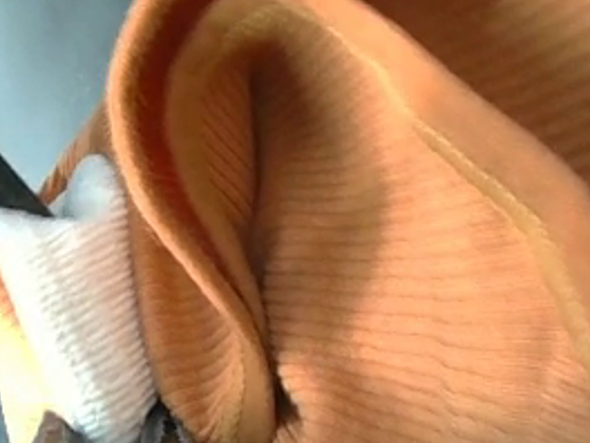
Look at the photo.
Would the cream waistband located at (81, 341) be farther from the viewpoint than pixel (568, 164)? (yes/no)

yes

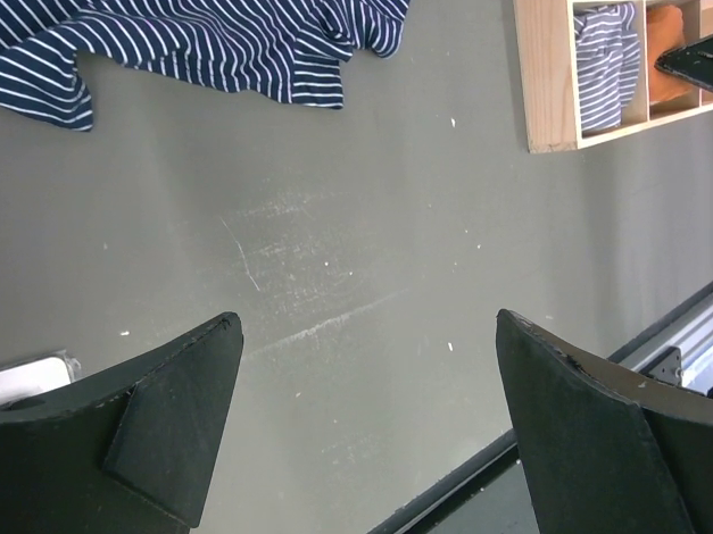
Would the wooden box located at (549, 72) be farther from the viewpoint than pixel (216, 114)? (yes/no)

yes

